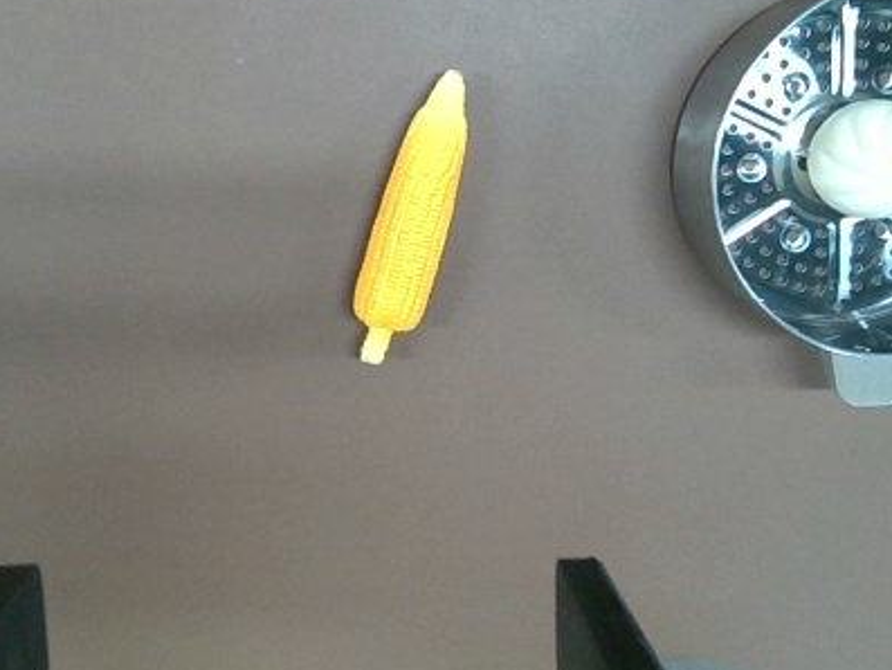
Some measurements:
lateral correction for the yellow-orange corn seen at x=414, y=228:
right
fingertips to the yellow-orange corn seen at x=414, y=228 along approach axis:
17.0 in
